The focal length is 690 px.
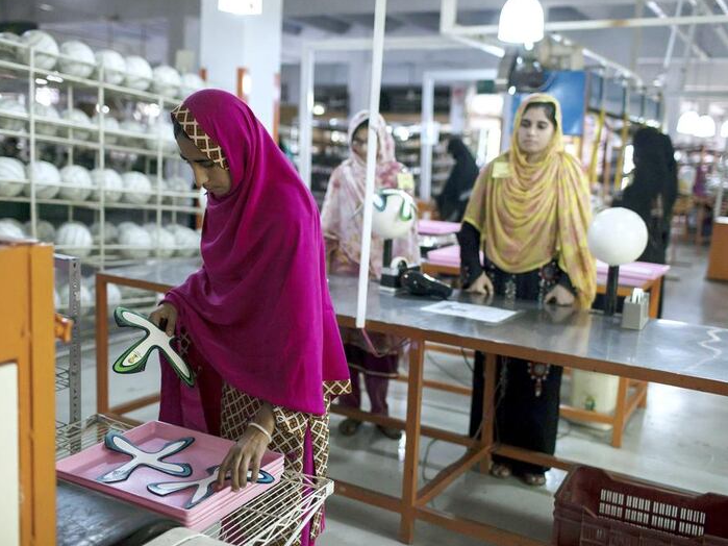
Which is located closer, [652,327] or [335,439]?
[652,327]

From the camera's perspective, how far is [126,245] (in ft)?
15.0

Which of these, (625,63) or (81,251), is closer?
(81,251)

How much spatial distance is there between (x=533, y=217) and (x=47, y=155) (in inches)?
155

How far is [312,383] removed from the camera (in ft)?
4.47

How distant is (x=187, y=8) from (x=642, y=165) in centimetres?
525

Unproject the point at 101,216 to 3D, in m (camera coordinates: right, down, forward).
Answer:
(-1.67, -0.36, 4.34)

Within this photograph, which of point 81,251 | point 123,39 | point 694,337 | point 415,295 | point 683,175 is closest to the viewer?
point 694,337

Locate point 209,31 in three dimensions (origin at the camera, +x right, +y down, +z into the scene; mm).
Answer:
(-1206, -1885, 5352)

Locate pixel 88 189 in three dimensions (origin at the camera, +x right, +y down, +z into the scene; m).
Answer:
(-1.72, -0.52, 4.24)

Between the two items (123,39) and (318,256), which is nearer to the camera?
(318,256)

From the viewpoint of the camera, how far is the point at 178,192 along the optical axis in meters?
5.00

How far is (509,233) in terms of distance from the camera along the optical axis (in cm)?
276

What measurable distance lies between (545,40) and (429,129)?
19.5 feet

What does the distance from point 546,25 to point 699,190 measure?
9.35 m

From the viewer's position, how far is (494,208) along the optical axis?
277 centimetres

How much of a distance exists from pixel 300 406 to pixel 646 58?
1342 centimetres

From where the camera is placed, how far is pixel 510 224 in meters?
2.74

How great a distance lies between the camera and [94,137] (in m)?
4.47

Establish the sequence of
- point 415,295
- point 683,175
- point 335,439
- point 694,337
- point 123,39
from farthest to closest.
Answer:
point 123,39
point 683,175
point 335,439
point 415,295
point 694,337

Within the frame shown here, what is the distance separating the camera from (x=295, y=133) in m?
12.9

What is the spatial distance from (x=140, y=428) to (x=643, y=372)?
1289 millimetres

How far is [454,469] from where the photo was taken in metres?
2.62
